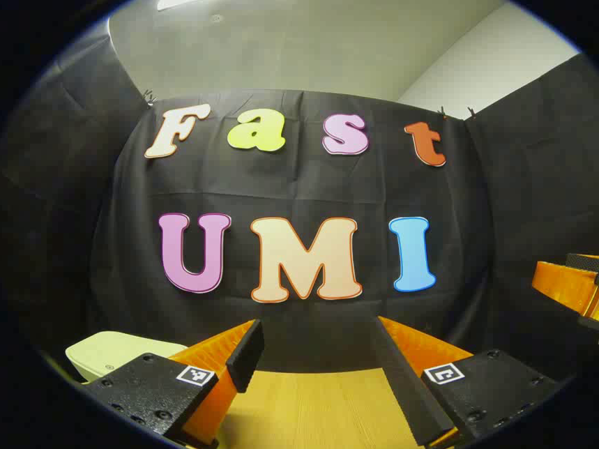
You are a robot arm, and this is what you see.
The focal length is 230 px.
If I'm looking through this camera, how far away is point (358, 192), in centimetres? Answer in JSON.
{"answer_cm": 73.3}

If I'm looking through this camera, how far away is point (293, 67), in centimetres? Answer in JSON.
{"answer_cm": 158.1}

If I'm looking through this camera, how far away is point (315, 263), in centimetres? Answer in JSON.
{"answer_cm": 67.1}

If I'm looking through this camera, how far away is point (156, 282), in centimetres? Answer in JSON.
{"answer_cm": 66.7}

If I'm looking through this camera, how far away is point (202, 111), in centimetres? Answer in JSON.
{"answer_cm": 79.9}

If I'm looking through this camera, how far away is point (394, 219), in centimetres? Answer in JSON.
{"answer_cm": 69.4}

